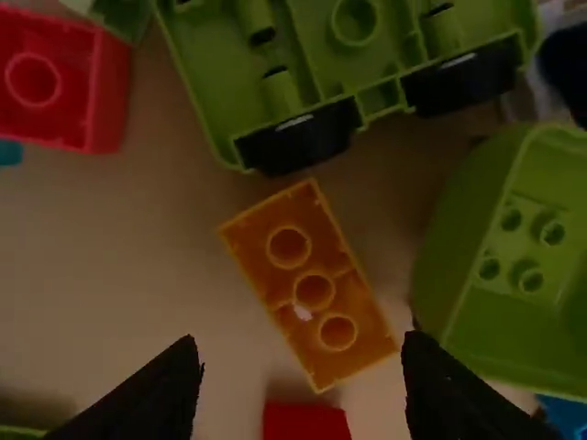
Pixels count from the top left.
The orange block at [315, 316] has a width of 0.03 meters.
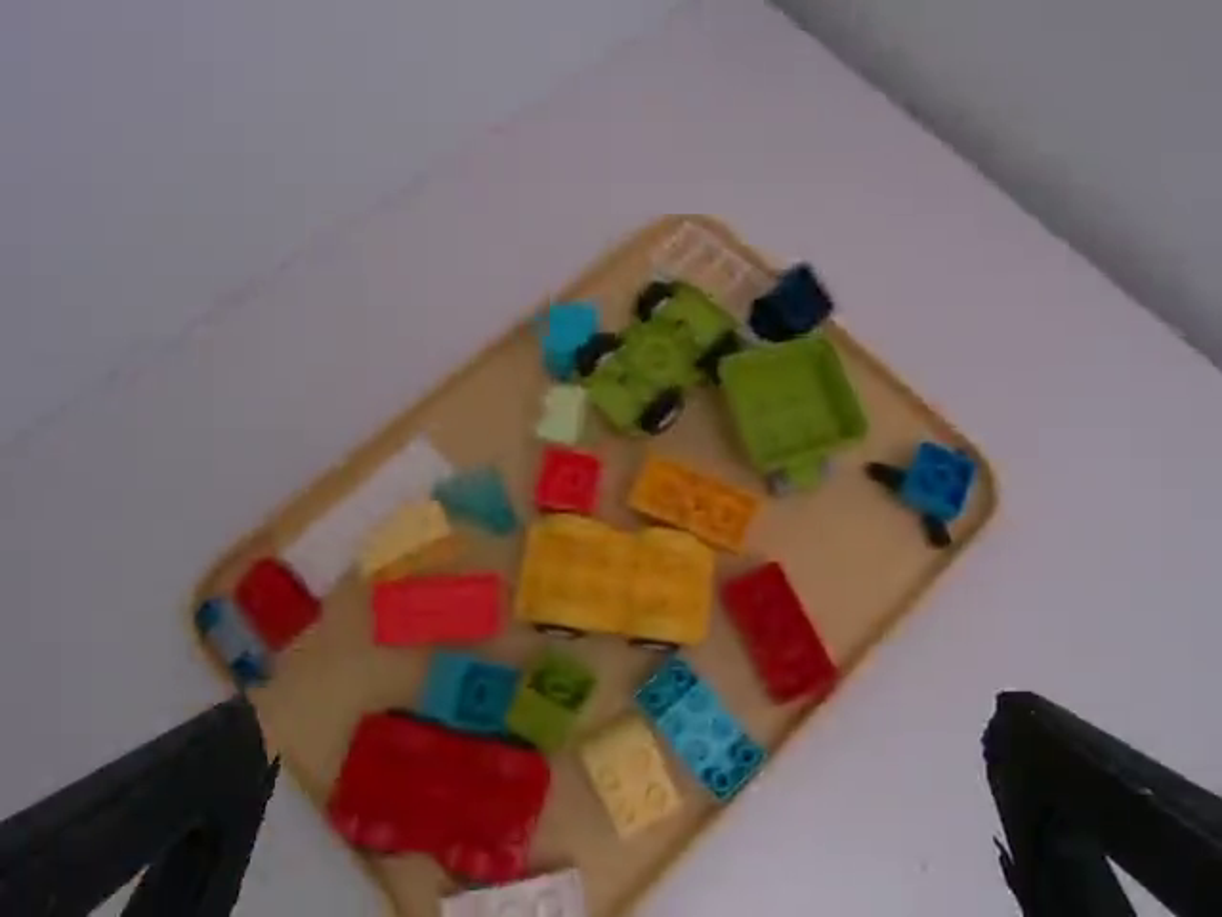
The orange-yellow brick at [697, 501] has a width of 0.03 meters.
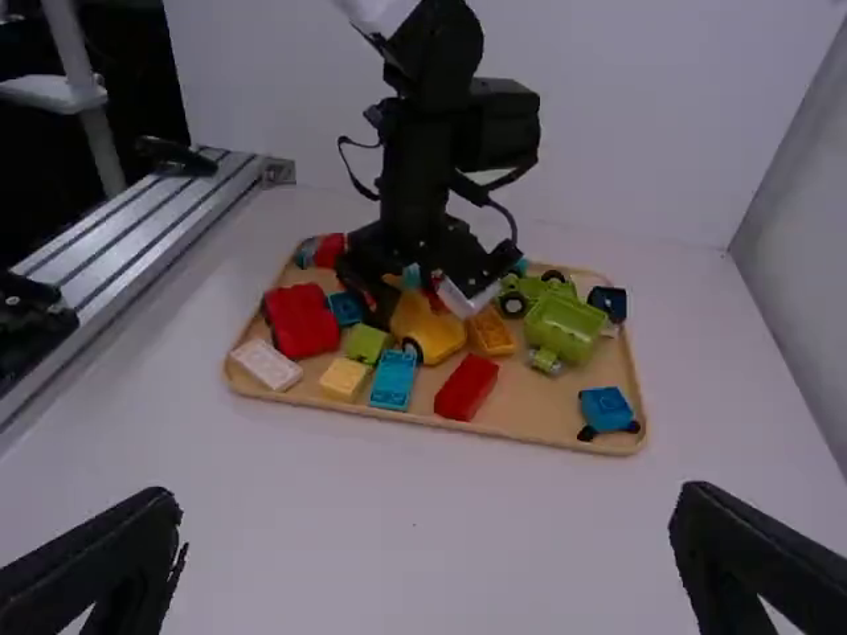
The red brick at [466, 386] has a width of 0.04 meters.
